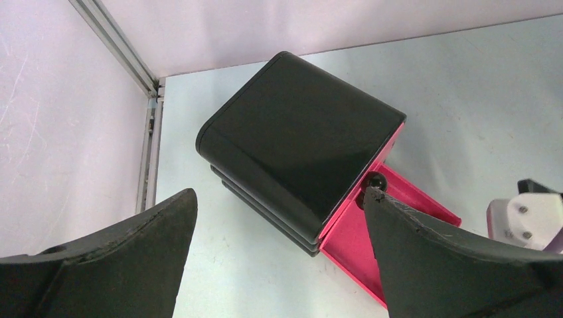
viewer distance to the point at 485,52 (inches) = 23
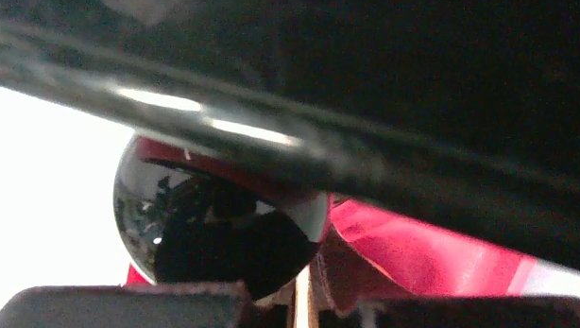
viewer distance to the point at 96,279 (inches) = 10
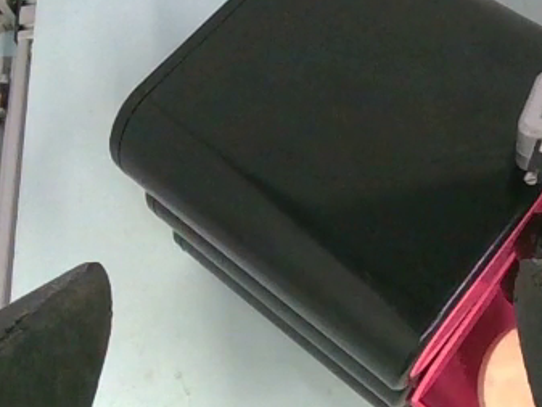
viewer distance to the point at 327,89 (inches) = 14
